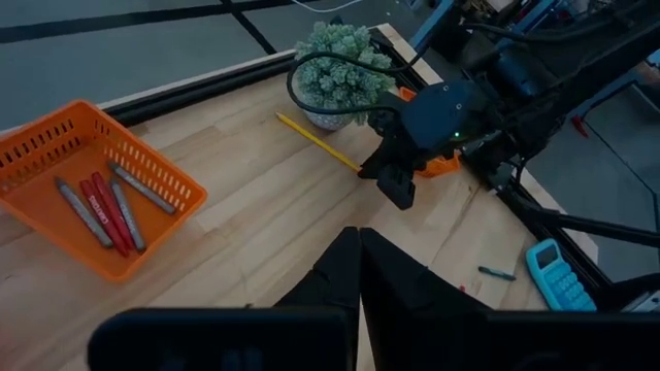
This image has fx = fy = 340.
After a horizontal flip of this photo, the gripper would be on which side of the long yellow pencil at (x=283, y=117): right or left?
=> Left
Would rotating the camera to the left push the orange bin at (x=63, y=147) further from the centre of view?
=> No
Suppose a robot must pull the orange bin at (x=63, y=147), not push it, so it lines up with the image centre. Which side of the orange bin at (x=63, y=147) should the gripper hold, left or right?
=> Right
